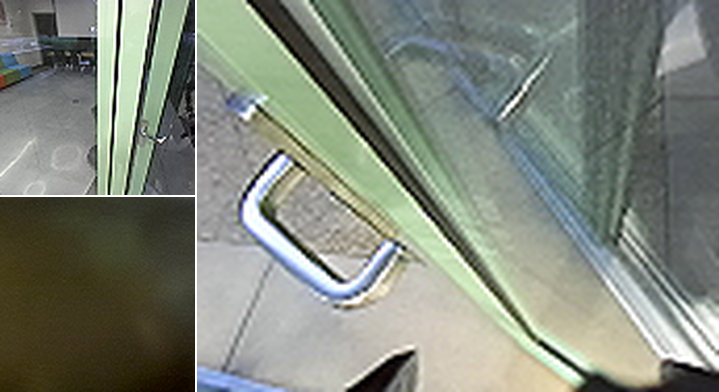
Depth reading at the point at x=236, y=361?
1.31 m
Out of the point at x=232, y=323 and the point at x=328, y=72, which is closer in?
the point at x=328, y=72
Estimate the camera's range to the point at x=274, y=281.
1.43 m
Taking the point at x=658, y=198 as the closer one, how much farther is the point at x=257, y=364?
0.24 m
Work out how far the point at x=232, y=368 is from the camera's viewpoint.
1.29 m
If I drew a straight line from the point at x=232, y=368 to the point at x=658, y=198, how long would it be?
1.45 m
Now find how far the point at x=328, y=72 is from the point at x=232, y=323.
1.50 m
Give me the direct distance from the point at x=274, y=281 to the point at x=257, y=364.
0.28 m
